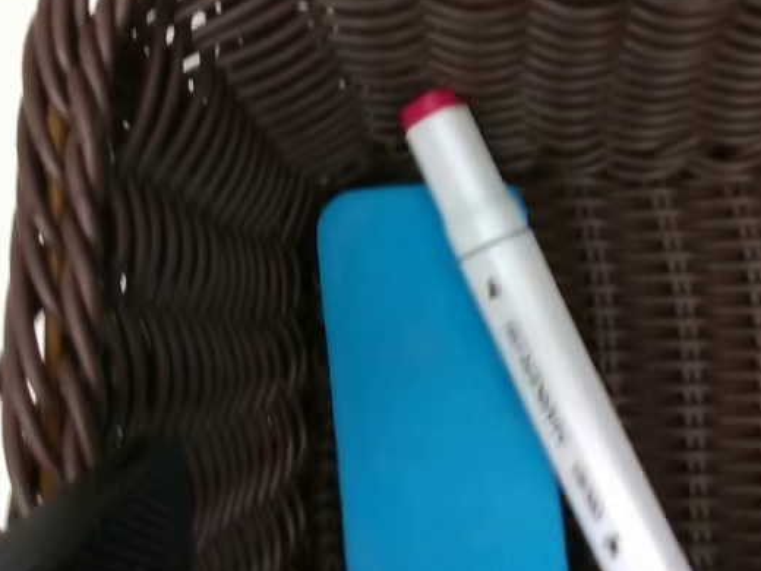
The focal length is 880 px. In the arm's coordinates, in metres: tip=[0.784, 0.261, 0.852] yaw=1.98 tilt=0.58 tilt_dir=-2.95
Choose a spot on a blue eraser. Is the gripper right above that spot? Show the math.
Blue eraser: pixel (411, 428)
Spot straight below the gripper: (411, 420)
Gap right in the picture ≈ 0.000 m
Gap up in the picture ≈ -0.002 m
Picture right, in the arm's axes = (cos(yaw), sin(yaw)) = (cos(1.98), sin(1.98)) = (-0.398, 0.917)
Picture up, in the arm's axes = (-sin(yaw), cos(yaw)) = (-0.917, -0.398)
Move = gap right × picture right + gap up × picture up = 0.000 × (-0.398, 0.917) + (-0.002) × (-0.917, -0.398) = (0.002, 0.001) m
Goal = tip + move = (0.784, 0.261) + (0.002, 0.001) = (0.786, 0.262) m
Length of the move = √(0.002² + 0.001²) = 0.002 m
Lined up (within 0.02 m)? 0.002 < 0.02, so yes
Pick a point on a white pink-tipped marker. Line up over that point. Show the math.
White pink-tipped marker: pixel (530, 341)
Spot straight below the gripper: (411, 420)
Gap right in the picture ≈ 0.030 m
Gap up in the picture ≈ 0.021 m
Picture right, in the arm's axes = (cos(yaw), sin(yaw)) = (cos(1.98), sin(1.98)) = (-0.398, 0.917)
Picture up, in the arm's axes = (-sin(yaw), cos(yaw)) = (-0.917, -0.398)
Move = gap right × picture right + gap up × picture up = 0.030 × (-0.398, 0.917) + 0.021 × (-0.917, -0.398) = (-0.031, 0.019) m
Goal = tip + move = (0.784, 0.261) + (-0.031, 0.019) = (0.753, 0.280) m
Length of the move = √((-0.031)² + 0.019²) = 0.036 m
Already lined up (within 0.02 m)? 0.036 ≥ 0.02, so no
